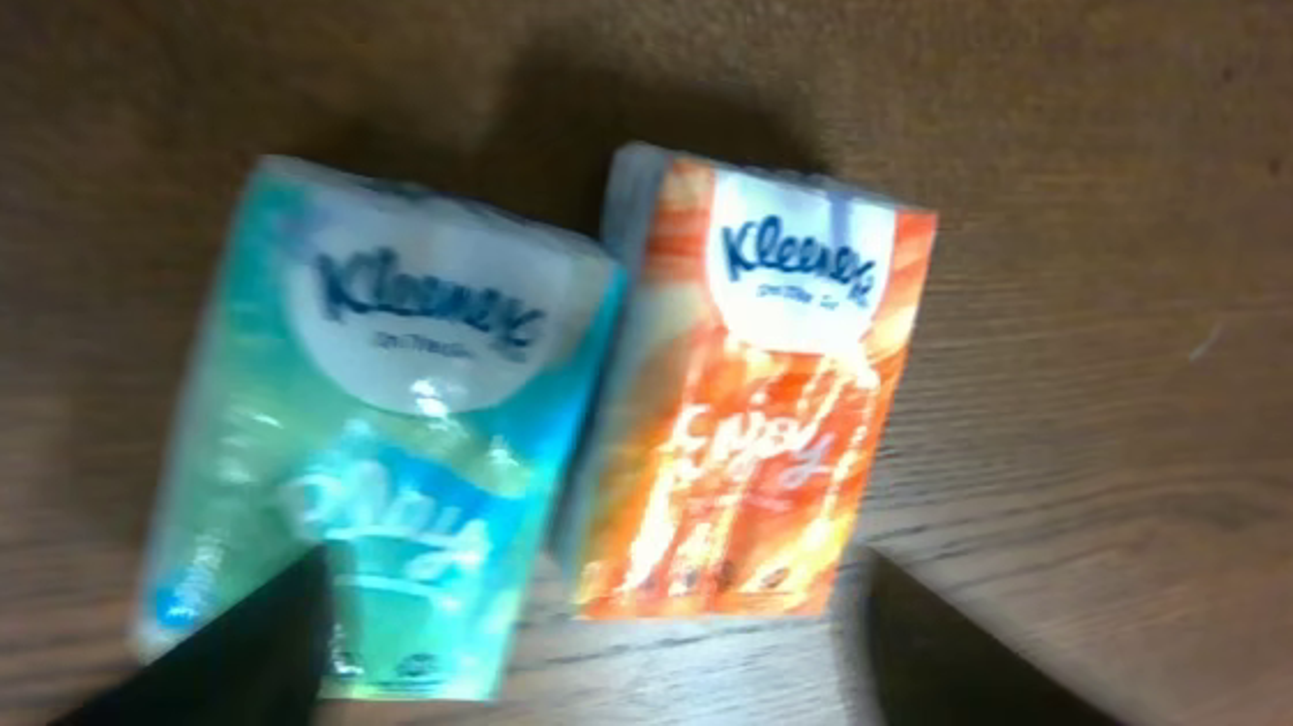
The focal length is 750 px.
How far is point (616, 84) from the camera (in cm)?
12.7
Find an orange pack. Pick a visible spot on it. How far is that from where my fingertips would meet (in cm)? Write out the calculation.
Where the fingertips would meet: pixel (591, 583), depth ≈ 9.5 cm
Orange pack: pixel (775, 256), depth ≈ 10.8 cm
Ahead = object depth - fingertip depth = 10.8 - 9.5 = 1.3 cm
Right of the fingertips ≈ 2.7 cm
Down from the fingertips ≈ -4.2 cm
Distance = √(ahead² + right² + down²) = √(1.3² + 2.7² + (-4.2)²) = 5.2 cm
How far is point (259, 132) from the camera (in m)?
0.111
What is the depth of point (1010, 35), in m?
0.152
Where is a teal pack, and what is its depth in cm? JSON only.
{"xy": [406, 323], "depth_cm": 9.1}
